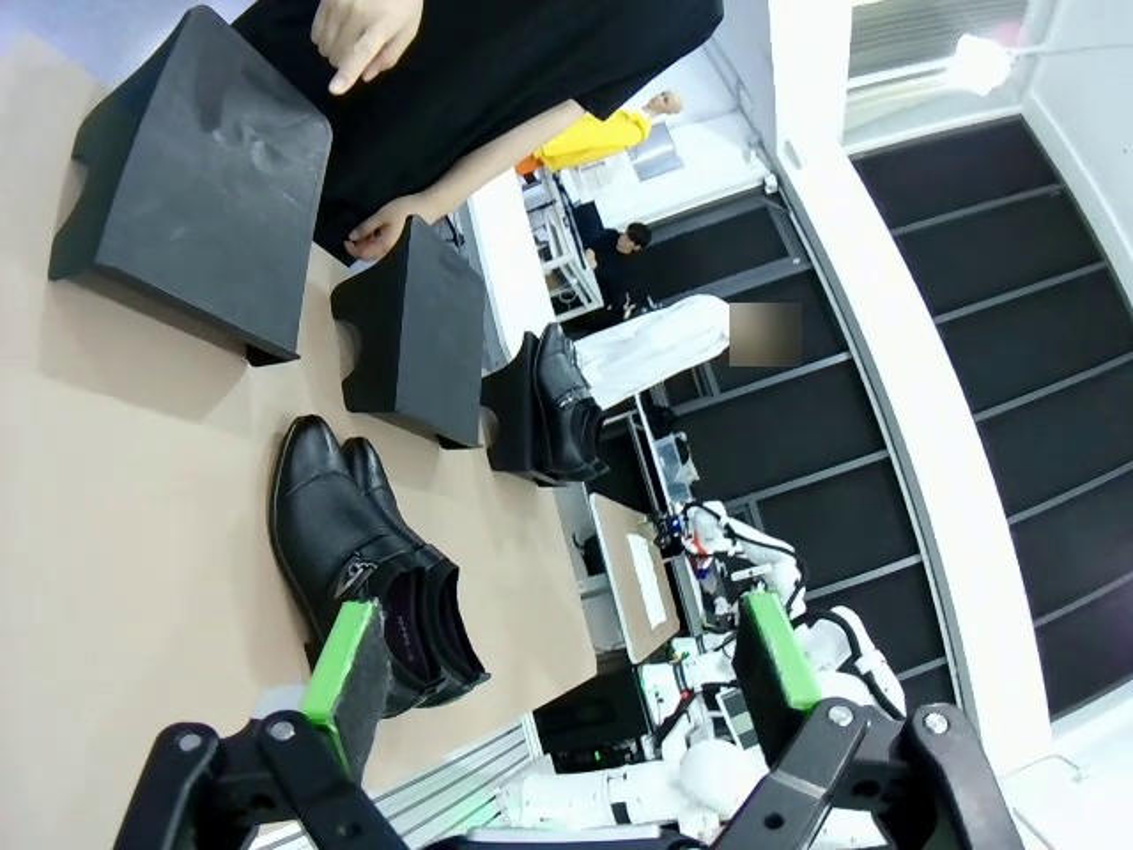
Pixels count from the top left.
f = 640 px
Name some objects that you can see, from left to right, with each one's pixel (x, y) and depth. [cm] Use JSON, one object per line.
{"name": "black step stand", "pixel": [200, 193], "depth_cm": 39.5}
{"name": "black leather shoe", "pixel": [328, 539], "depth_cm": 49.1}
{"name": "black step stand", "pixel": [416, 314], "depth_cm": 70.6}
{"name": "black leather shoe", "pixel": [455, 668], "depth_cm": 54.0}
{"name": "black step stand", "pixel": [508, 392], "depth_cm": 105.7}
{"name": "black leather shoe", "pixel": [565, 404], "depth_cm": 104.6}

